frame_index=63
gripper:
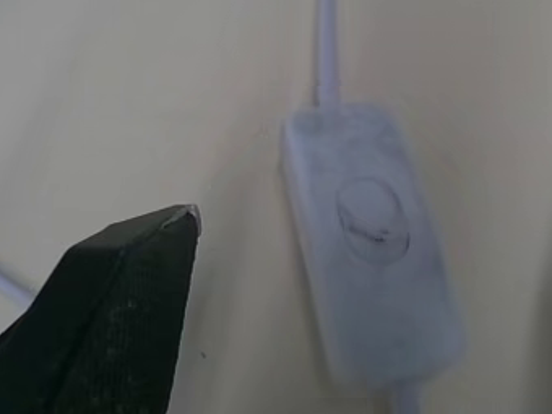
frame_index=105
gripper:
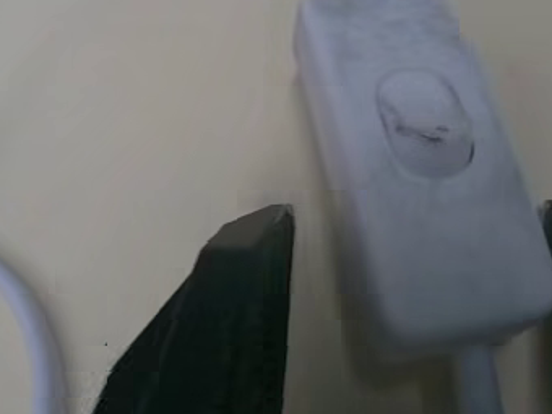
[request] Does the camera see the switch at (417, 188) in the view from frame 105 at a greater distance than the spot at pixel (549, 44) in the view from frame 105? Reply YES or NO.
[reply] NO
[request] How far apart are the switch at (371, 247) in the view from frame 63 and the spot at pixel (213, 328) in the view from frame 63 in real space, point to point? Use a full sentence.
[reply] The 3D distance between the switch at (371, 247) in the view from frame 63 and the spot at pixel (213, 328) in the view from frame 63 comes to 4.0 cm.
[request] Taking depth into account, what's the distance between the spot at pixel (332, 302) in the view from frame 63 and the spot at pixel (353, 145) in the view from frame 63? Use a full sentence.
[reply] Measured point to point, the spot at pixel (332, 302) in the view from frame 63 and the spot at pixel (353, 145) in the view from frame 63 are 3.5 cm apart.
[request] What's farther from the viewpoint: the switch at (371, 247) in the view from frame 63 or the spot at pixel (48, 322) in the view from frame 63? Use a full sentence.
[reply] When the switch at (371, 247) in the view from frame 63 and the spot at pixel (48, 322) in the view from frame 63 are compared by camera distance, the farther is the switch at (371, 247) in the view from frame 63.
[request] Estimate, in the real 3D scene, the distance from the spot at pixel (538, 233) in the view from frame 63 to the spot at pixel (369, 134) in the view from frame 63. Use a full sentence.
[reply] The spot at pixel (538, 233) in the view from frame 63 and the spot at pixel (369, 134) in the view from frame 63 are 4.5 cm apart.
